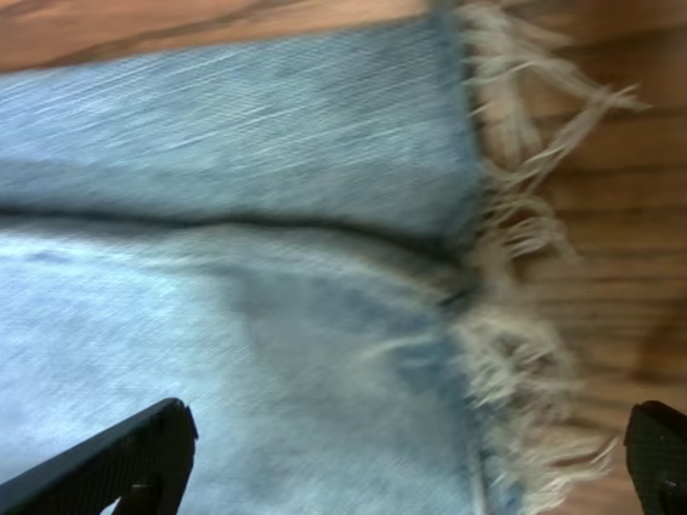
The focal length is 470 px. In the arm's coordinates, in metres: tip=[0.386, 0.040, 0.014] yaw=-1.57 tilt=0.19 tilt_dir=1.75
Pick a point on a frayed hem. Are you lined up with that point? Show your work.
Frayed hem: pixel (503, 344)
Going straight down, the gripper lands at: (425, 359)
Gap right in the picture: about 0.018 m
Gap up in the picture: about 0.007 m
Picture right, in the arm's axes = (cos(yaw), sin(yaw)) = (cos(-1.57), sin(-1.57)) = (0.001, -1.000)
Picture up, in the arm's axes = (-sin(yaw), cos(yaw)) = (1.000, 0.001)
Move = gap right * picture right + gap up * picture up = 0.018 * (0.001, -1.000) + 0.007 * (1.000, 0.001) = (0.007, -0.018) m
Goal = tip + move = (0.386, 0.040) + (0.007, -0.018) = (0.393, 0.022) m
Distance to move = sqrt(0.007^2 + (-0.018)^2) = 0.019 m
Lined up (within 0.02 m)? 0.019 < 0.02, so yes
